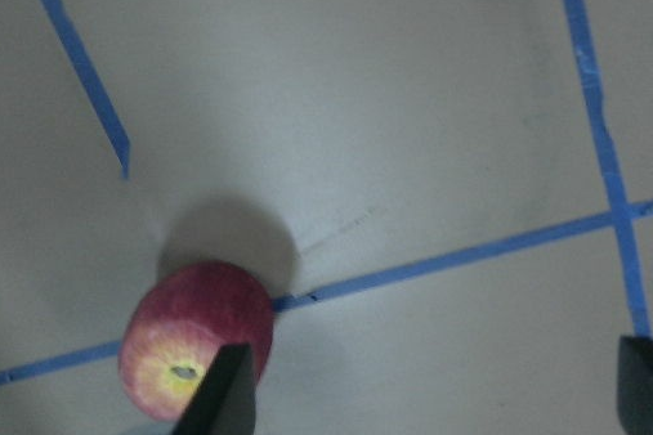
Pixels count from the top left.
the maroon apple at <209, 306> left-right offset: Left by 0.10m
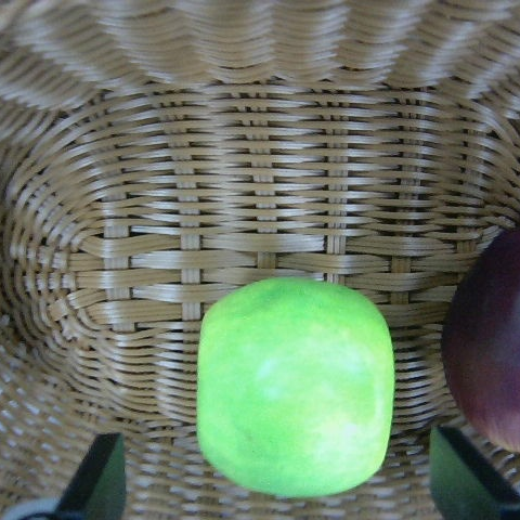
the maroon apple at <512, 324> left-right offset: Right by 0.09m
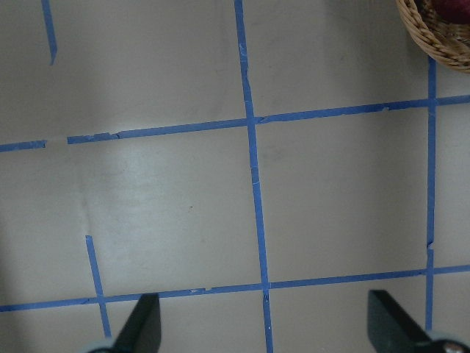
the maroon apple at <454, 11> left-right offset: Right by 0.23m
